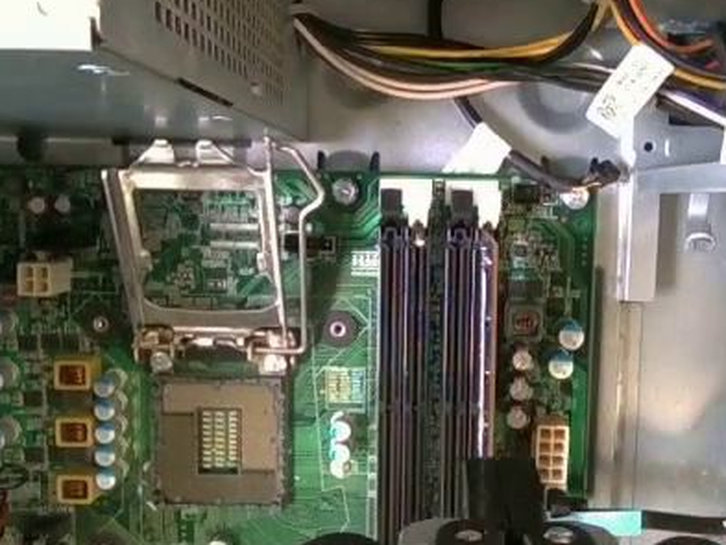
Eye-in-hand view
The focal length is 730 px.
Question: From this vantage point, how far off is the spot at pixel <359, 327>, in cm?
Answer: Approximately 23.4 cm.

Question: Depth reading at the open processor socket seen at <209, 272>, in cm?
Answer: Approximately 23.6 cm.

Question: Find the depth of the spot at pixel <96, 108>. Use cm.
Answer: Approximately 14.8 cm.

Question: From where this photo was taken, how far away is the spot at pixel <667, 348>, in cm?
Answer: Approximately 24.2 cm.

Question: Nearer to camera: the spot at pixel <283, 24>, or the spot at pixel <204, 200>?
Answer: The spot at pixel <283, 24>.

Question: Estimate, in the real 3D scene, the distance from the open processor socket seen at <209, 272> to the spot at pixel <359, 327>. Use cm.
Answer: Approximately 5.0 cm.

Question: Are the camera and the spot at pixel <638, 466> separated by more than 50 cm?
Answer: No.

